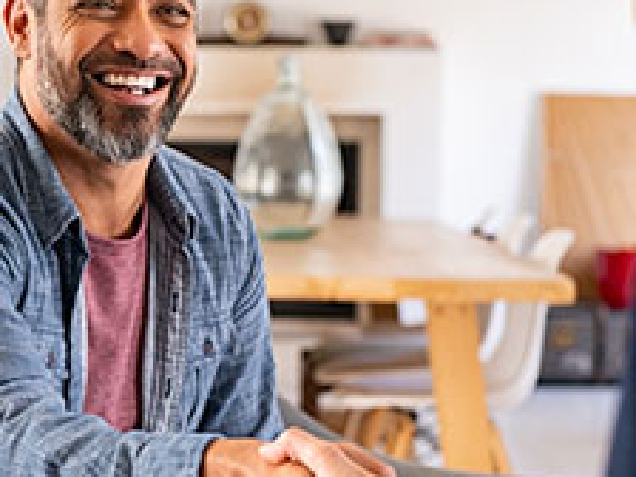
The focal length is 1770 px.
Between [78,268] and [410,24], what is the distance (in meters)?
6.67

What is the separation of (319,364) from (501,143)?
12.5 ft

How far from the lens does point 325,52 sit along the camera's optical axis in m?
8.14

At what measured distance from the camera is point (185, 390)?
1878 mm

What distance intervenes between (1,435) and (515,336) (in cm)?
303

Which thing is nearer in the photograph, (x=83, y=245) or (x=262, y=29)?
(x=83, y=245)

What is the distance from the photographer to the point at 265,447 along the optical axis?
153cm

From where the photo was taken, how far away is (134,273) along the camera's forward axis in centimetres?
189

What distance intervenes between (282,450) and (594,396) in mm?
6402

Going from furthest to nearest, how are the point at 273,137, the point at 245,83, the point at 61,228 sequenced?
the point at 245,83, the point at 273,137, the point at 61,228

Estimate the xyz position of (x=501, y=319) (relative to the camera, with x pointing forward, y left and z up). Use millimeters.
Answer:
(4808, -482, -216)

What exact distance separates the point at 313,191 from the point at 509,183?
4066 mm

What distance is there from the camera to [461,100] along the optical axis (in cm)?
839

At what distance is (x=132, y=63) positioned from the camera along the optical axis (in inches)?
74.0

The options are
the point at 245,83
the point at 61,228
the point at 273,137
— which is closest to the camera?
the point at 61,228

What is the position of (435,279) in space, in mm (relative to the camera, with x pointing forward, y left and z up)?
(3563, -231, -82)

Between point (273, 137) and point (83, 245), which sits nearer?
point (83, 245)

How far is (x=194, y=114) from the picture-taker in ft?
26.3

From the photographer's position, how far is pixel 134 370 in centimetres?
187

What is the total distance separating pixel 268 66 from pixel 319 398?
11.7 feet

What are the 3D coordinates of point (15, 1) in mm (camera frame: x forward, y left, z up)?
(1947, 334, 264)

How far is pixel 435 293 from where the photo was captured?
3.56 metres
